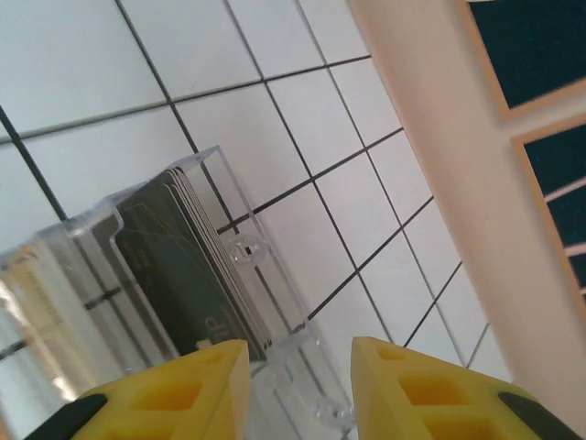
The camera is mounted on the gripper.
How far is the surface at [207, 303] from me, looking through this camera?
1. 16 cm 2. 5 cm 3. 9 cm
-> 1.
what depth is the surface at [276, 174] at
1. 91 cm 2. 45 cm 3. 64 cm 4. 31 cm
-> 4.
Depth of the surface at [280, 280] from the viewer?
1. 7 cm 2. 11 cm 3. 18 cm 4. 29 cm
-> 4.
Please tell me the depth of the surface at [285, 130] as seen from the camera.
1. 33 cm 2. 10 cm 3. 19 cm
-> 1.
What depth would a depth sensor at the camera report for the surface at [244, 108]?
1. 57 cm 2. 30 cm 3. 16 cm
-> 2.
